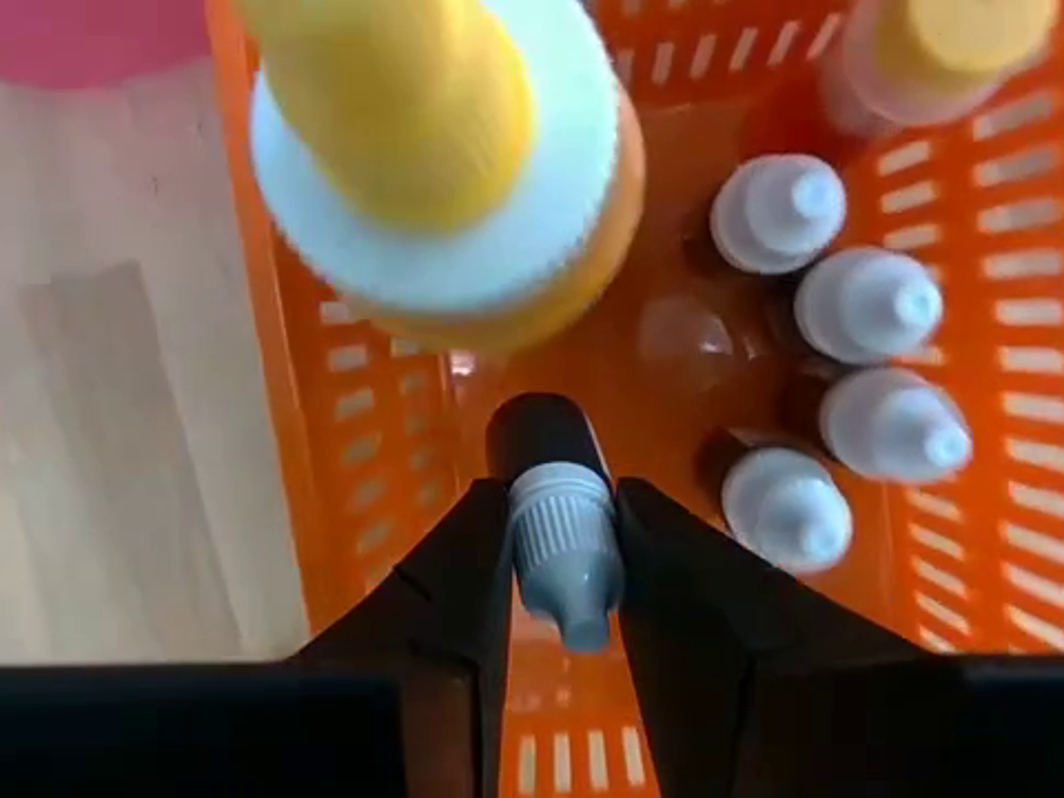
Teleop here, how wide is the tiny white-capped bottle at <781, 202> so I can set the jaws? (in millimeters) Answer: 19 millimeters
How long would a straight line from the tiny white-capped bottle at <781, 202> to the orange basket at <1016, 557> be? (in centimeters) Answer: 7 centimeters
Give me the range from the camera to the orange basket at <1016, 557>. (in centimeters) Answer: 11 centimeters
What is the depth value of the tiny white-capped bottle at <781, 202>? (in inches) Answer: 4 inches
